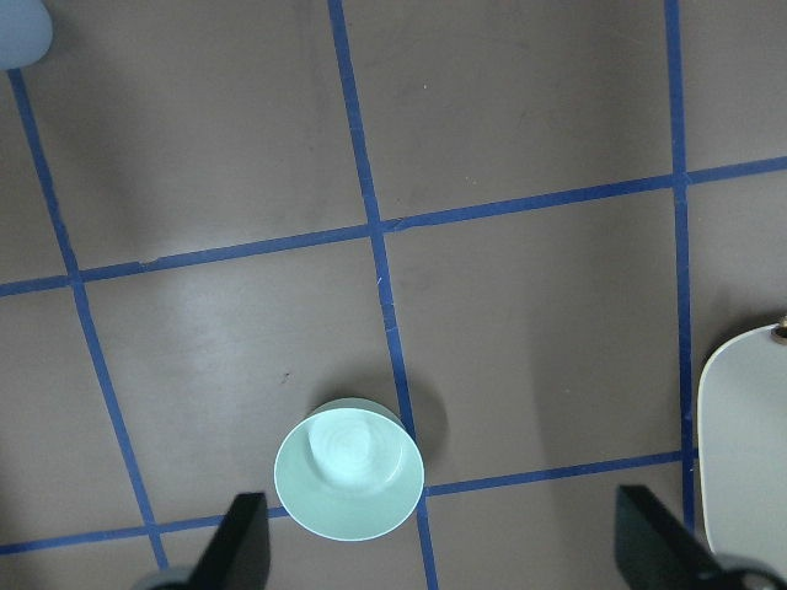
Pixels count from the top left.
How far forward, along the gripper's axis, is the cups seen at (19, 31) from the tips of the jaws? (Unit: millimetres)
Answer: Roughly 225 millimetres ahead of the tips.
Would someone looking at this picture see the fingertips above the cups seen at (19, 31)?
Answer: No.
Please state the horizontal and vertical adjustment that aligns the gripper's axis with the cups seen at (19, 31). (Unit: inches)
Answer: Move the gripper 10.0 inches to the left and 8.0 inches up.
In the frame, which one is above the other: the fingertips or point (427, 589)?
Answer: The fingertips appear above point (427, 589) in the frame.
